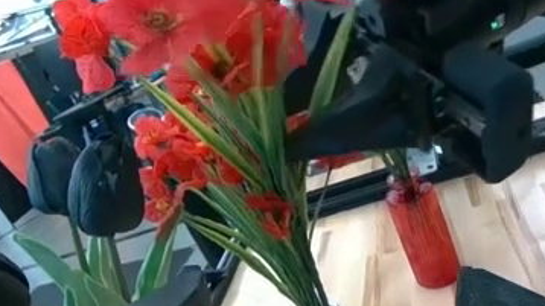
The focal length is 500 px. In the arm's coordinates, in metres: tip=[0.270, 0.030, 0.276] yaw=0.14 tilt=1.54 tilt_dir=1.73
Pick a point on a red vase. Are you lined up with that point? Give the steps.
Red vase: pixel (413, 203)
Spot straight below the gripper: below the image
Offset right in the image ≈ 0.049 m
Offset up in the image ≈ 0.334 m
Image right, in the arm's axes = (cos(yaw), sin(yaw)) = (cos(0.14), sin(0.14)) = (0.990, 0.140)
Image up, in the arm's axes = (-sin(yaw), cos(yaw)) = (-0.140, 0.990)
Move = offset right × image right + offset up × image up = 0.049 × (0.990, 0.140) + 0.334 × (-0.140, 0.990) = (0.002, 0.338) m
New position = tip + move = (0.270, 0.030) + (0.002, 0.338) = (0.272, 0.368) m
Length of the move = √(0.002² + 0.338²) = 0.338 m
Lined up (within 0.02 m)? 0.338 ≥ 0.02, so no
